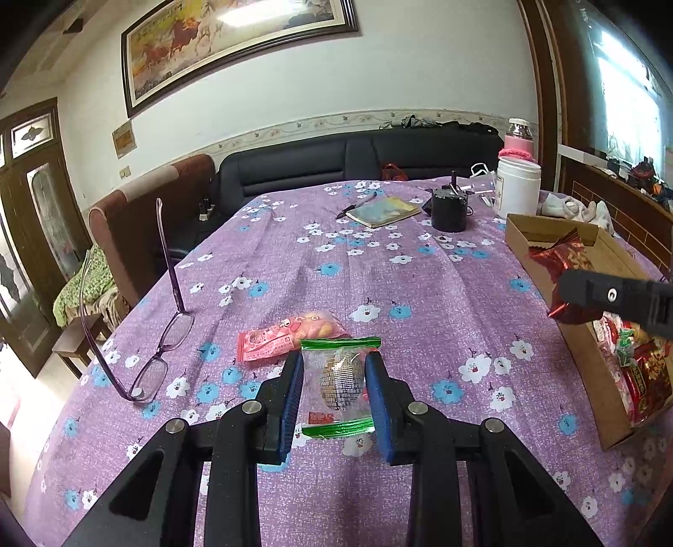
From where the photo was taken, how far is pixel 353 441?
5.70 inches

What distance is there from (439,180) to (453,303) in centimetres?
45.3

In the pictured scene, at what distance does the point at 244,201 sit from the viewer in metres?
1.423

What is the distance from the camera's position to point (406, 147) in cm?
122.8

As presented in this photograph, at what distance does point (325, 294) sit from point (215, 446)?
0.711 ft

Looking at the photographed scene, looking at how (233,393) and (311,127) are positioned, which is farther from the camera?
(311,127)

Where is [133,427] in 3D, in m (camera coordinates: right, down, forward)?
(-0.176, 0.121, 0.152)

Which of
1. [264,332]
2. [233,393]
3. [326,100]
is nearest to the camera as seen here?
[233,393]

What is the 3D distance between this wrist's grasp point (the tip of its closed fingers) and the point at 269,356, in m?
0.091

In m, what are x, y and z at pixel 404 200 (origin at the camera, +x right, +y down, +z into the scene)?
(0.138, -0.173, 0.463)

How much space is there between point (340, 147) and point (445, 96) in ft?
2.601

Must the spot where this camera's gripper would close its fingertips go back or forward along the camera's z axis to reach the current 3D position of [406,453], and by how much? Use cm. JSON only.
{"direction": "back", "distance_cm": 6.7}

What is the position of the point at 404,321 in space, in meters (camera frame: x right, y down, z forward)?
(0.064, 0.028, 0.224)

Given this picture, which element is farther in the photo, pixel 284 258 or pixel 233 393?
pixel 284 258

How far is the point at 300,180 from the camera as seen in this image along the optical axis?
137.3cm

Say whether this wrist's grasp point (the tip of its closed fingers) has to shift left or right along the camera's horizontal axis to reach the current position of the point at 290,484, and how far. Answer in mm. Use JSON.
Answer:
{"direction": "left", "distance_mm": 25}

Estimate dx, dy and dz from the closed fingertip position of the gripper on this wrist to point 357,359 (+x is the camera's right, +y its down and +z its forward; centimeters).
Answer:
(1.2, -0.1, -1.0)

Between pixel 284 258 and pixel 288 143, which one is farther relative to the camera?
pixel 288 143

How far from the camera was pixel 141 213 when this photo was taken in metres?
0.993

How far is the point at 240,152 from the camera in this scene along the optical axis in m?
1.441

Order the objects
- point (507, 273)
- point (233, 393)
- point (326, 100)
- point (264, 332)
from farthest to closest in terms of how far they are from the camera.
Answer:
1. point (326, 100)
2. point (507, 273)
3. point (264, 332)
4. point (233, 393)

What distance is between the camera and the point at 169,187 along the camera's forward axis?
3.827ft

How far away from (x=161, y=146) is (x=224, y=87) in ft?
2.379

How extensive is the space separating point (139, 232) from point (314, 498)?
136.2cm

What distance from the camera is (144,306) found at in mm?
289

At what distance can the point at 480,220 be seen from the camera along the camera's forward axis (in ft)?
1.229

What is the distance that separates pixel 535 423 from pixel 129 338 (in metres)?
0.410
